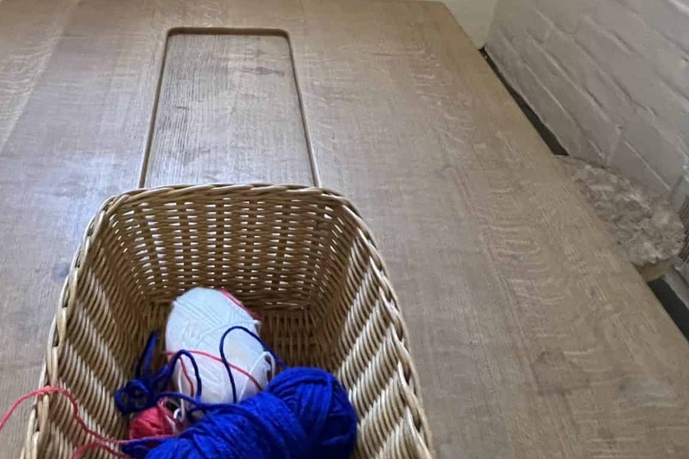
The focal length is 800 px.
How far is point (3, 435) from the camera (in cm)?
56.2
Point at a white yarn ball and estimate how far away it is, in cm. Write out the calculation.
Pixel: (205, 339)
Endpoints: (184, 293), (246, 396)
Span in pixels = √((246 − 184)² + (396 − 293)²) = 120 px
Physical span ≈ 8.9 cm
Distance from the camera = focal length × physical span ÷ span in pixels = 800 × 8.9 ÷ 120 = 59.3 cm
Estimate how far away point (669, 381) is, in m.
0.614
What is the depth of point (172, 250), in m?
0.693
